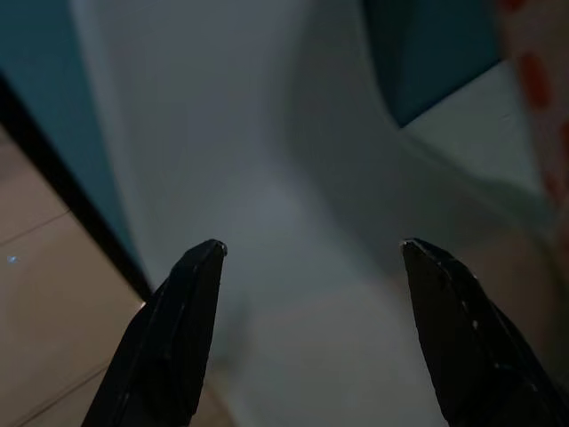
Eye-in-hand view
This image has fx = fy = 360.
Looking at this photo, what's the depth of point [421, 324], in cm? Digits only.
10.0
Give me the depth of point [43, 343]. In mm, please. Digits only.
802
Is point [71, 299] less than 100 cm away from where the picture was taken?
yes
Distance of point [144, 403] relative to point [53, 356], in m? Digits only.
0.917
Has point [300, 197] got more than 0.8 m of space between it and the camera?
no
